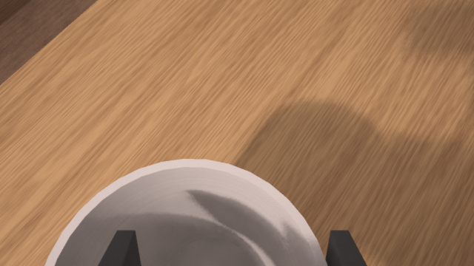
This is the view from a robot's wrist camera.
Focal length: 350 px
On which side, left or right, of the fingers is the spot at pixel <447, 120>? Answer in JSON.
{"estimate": "right"}

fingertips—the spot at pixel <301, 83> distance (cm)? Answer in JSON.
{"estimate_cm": 16.5}

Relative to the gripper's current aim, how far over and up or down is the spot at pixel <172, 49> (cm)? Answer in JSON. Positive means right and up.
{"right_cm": -4.7, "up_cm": 2.1}

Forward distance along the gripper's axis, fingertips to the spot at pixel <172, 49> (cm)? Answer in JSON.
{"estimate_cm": 18.2}

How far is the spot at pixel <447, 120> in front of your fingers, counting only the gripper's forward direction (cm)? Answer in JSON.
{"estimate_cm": 13.4}

